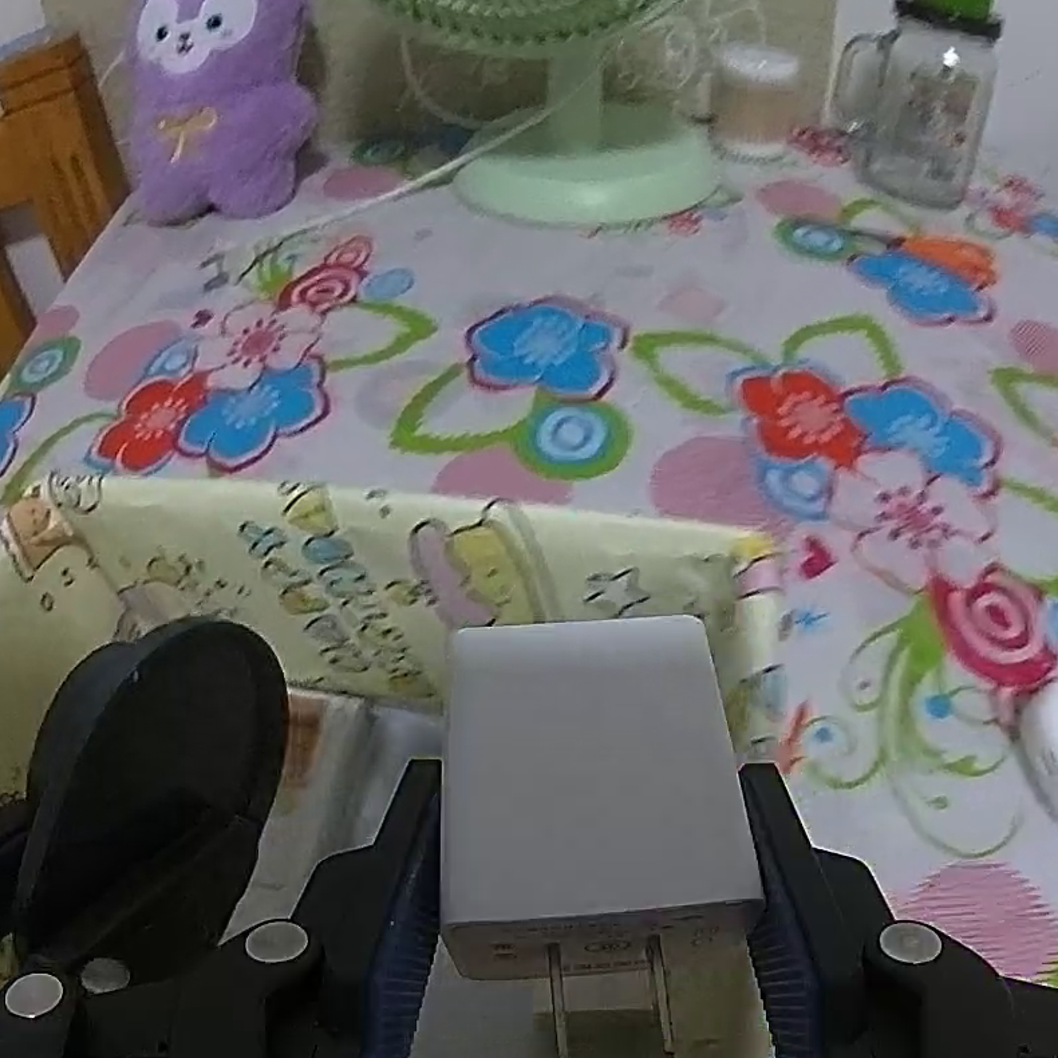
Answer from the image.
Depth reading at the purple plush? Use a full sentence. From the viewpoint of this photo, the purple plush is 42.4 cm away.
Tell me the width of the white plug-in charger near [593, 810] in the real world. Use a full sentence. A gripper closing on the white plug-in charger near [593, 810] needs an opening of about 3.8 cm.
